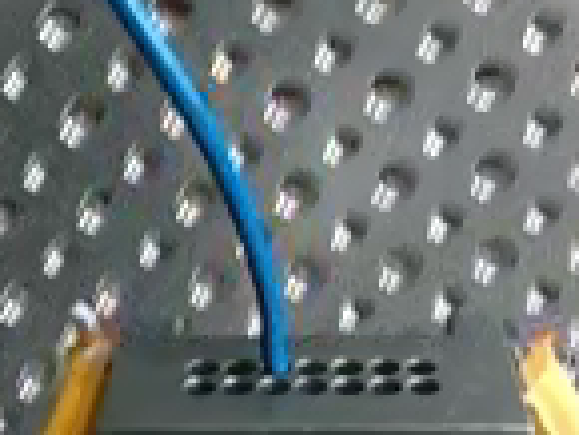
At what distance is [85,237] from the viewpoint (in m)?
0.247

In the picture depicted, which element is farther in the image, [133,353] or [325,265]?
[325,265]

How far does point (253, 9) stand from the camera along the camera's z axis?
0.226 meters

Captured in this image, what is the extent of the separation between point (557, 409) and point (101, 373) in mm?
51

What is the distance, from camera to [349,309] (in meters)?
0.257

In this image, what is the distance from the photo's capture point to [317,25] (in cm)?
22.8

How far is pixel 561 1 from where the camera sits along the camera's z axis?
0.227 metres

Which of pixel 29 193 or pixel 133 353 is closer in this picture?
pixel 133 353

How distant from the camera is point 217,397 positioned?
4.89 inches

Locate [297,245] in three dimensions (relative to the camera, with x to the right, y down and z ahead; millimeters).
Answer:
(2, 6, 249)

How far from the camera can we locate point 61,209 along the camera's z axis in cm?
24.4

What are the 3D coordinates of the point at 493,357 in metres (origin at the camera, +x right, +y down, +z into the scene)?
(0.022, 0.015, 0.130)

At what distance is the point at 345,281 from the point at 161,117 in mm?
53

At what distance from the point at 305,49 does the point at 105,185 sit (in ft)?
0.161

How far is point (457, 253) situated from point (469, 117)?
0.031 meters

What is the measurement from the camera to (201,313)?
25.6cm

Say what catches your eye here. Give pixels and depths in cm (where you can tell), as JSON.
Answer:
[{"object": "blue cable", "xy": [129, 25]}, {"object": "connector", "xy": [313, 429], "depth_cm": 11.9}]
